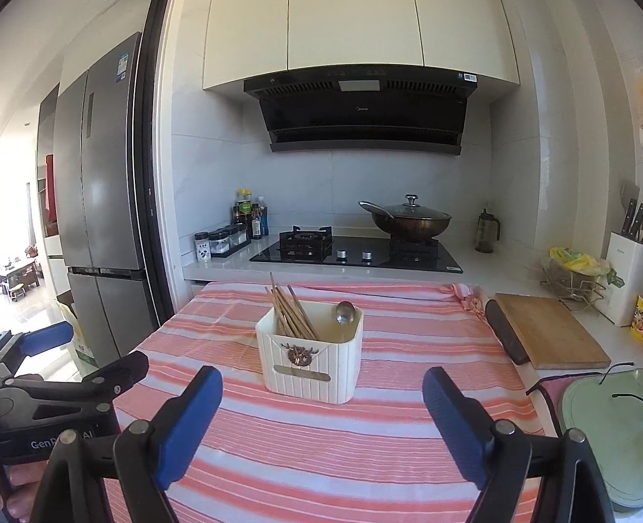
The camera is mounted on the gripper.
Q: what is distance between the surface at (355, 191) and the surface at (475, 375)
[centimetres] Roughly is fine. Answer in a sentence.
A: That's roughly 106 centimetres.
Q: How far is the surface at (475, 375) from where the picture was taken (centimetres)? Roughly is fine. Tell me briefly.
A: Approximately 45 centimetres.
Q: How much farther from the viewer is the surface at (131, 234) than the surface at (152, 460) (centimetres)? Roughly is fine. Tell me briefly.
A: About 87 centimetres.
